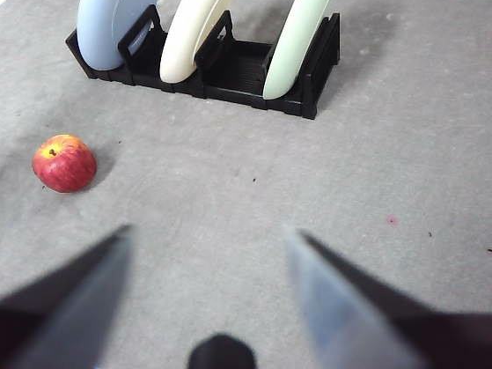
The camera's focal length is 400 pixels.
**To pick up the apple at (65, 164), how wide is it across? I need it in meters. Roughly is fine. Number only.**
0.08

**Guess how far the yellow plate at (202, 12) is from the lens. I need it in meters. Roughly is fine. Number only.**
0.46

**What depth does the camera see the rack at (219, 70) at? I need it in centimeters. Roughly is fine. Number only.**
61

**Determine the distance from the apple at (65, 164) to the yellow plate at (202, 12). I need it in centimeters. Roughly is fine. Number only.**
25

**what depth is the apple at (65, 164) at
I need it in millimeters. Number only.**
499

